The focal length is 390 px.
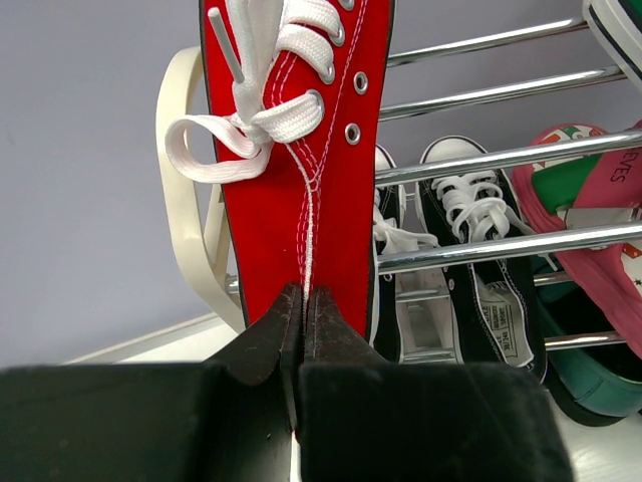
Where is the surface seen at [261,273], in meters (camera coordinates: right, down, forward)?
(-0.024, 0.010, 0.149)

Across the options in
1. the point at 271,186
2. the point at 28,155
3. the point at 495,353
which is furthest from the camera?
the point at 28,155

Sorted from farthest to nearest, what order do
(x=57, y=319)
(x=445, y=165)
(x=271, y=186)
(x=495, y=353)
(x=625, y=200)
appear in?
(x=57, y=319), (x=625, y=200), (x=495, y=353), (x=445, y=165), (x=271, y=186)

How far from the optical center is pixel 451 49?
278 millimetres

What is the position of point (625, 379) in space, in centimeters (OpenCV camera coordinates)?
(26.3, 11.5, 33.9)

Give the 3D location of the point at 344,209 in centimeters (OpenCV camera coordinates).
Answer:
(0.8, -1.5, 15.3)

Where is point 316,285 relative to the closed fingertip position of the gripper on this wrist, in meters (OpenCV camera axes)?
(0.003, -0.003, -0.012)

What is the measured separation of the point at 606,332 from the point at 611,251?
7.0 cm

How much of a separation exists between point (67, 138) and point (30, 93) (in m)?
0.042

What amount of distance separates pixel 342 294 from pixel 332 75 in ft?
0.271

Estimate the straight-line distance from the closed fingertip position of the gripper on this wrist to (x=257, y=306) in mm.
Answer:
21

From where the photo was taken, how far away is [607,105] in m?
0.391

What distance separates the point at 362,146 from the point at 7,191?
355 millimetres

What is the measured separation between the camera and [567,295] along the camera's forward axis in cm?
40.2

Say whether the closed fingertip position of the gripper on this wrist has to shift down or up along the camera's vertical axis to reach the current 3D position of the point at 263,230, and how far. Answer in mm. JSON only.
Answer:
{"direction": "up", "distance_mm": 22}

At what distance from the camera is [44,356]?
585mm

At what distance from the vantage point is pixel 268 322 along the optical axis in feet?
0.330

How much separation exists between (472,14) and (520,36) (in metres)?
0.065

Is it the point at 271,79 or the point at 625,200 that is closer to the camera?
the point at 271,79

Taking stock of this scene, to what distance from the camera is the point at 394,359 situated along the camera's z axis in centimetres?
29.1

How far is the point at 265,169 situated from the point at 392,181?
0.104m

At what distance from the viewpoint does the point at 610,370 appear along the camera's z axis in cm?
34.7

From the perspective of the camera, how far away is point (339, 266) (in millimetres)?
151

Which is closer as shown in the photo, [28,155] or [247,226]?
[247,226]

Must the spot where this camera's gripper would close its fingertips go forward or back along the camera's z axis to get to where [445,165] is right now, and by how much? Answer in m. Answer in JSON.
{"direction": "forward", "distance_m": 0.074}

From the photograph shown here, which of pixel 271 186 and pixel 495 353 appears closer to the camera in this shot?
pixel 271 186

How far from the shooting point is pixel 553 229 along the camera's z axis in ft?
1.105
